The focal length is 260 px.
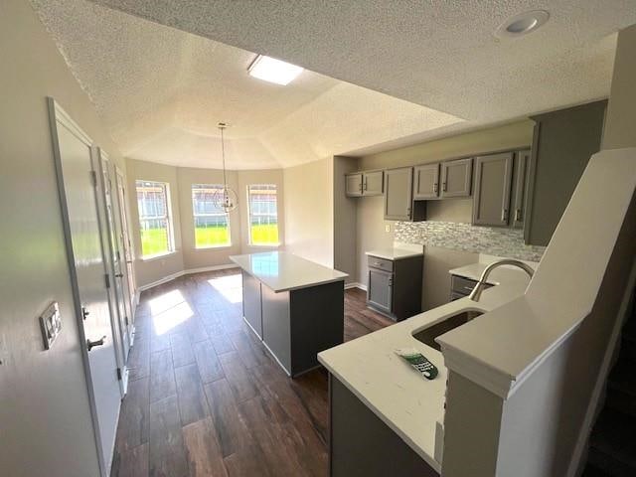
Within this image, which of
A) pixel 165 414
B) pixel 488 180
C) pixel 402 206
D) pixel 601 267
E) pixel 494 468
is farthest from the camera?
pixel 402 206

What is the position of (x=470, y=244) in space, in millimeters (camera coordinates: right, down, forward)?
(1944, 82, 3309)

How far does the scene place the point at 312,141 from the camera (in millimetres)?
4422

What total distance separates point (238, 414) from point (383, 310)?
2.41 metres

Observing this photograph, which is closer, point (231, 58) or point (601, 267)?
point (601, 267)

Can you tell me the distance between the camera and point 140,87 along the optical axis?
2320 millimetres

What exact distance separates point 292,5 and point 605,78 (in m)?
2.13

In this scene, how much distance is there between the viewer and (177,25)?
3.83 feet

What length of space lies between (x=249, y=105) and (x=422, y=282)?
3489 millimetres

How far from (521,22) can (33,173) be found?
2.17 metres

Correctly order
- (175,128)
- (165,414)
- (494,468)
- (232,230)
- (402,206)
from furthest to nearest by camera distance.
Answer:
(232,230) > (175,128) > (402,206) > (165,414) > (494,468)

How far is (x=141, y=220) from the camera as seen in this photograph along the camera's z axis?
16.3 ft

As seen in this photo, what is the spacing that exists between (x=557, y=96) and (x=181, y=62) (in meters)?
3.05

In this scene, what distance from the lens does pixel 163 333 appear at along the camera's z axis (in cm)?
332

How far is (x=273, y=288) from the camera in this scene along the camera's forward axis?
89.3 inches

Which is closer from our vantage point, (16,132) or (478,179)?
(16,132)

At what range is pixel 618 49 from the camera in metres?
1.35

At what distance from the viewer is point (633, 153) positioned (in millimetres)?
1145

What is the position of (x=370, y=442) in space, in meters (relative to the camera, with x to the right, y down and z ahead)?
(0.22, 0.86, 1.10)

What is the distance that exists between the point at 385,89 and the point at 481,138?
1.95m

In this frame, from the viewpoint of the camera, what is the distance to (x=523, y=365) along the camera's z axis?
567 millimetres

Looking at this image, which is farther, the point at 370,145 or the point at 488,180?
the point at 370,145

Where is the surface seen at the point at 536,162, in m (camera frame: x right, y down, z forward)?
(1.94, -0.68, 2.31)
